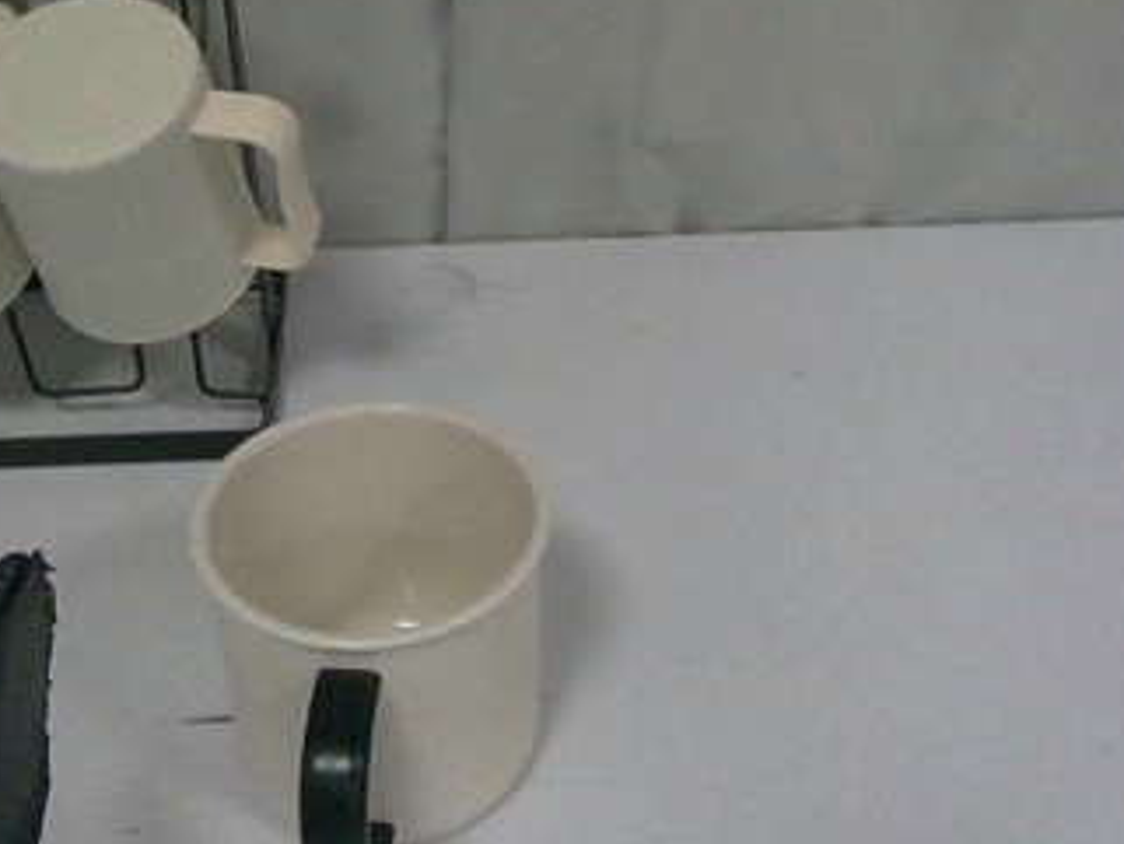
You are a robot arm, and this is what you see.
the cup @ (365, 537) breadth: 8 cm
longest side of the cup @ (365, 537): 12 cm
